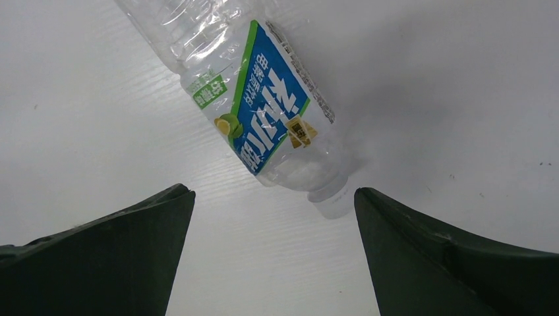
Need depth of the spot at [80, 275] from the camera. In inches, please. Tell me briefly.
Looks like 2.5 in.

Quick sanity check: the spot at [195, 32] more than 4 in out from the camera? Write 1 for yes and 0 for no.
1

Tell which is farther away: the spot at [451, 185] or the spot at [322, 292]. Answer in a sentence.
The spot at [322, 292] is the farther one.

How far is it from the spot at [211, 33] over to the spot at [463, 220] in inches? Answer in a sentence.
That's roughly 9.4 in.

